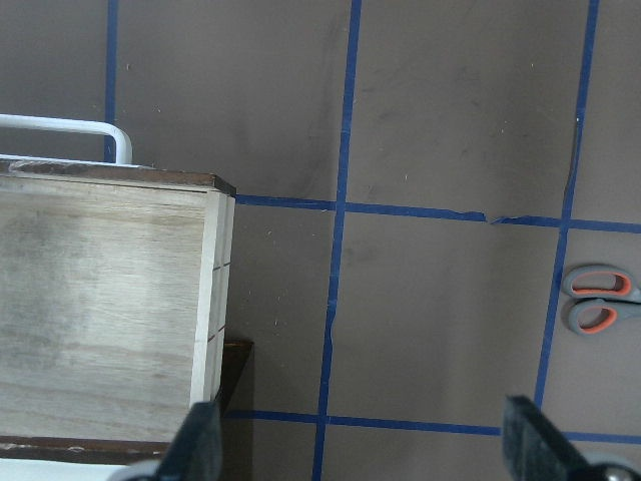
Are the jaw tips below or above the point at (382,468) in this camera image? above
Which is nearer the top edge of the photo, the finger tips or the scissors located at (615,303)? the scissors located at (615,303)
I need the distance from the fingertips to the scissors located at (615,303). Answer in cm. approximately 44.9 centimeters
